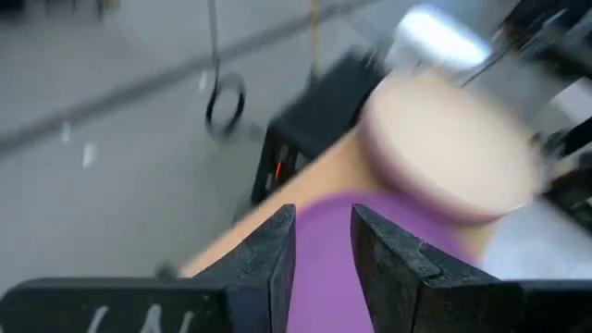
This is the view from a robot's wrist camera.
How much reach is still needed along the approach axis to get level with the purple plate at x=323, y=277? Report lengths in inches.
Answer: 4.4 inches
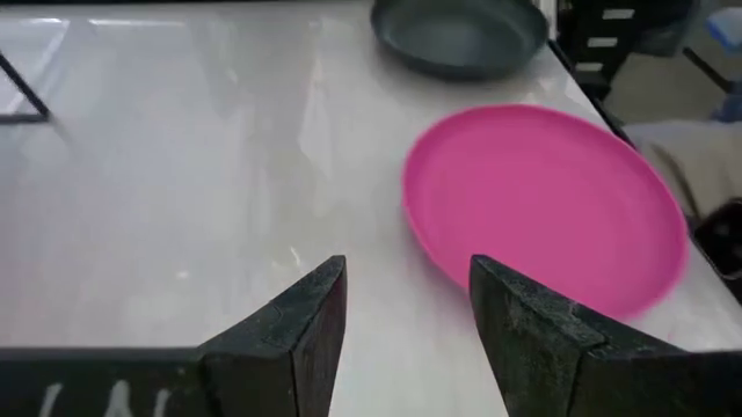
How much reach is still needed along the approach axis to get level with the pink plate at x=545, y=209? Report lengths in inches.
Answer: 6.8 inches
